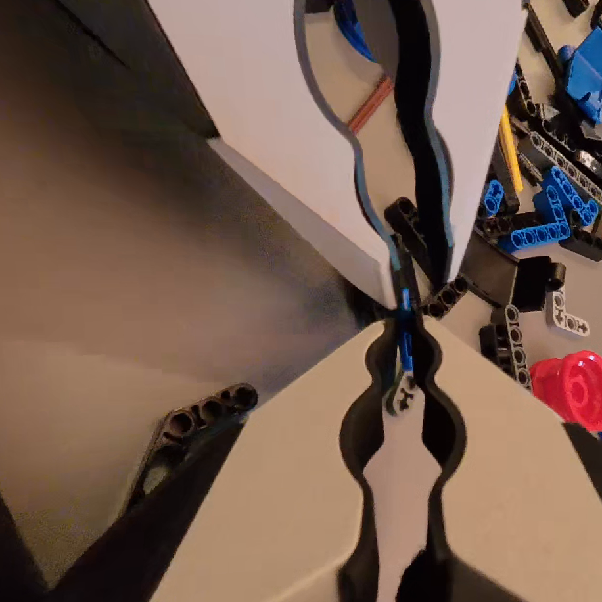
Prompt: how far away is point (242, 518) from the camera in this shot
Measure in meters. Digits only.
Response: 0.08

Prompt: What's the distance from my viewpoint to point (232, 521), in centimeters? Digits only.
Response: 8

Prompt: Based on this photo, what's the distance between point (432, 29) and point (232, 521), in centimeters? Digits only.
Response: 9

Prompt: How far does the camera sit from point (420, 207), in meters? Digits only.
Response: 0.13

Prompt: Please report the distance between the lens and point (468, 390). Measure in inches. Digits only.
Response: 4

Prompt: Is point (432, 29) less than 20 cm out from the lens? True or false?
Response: True

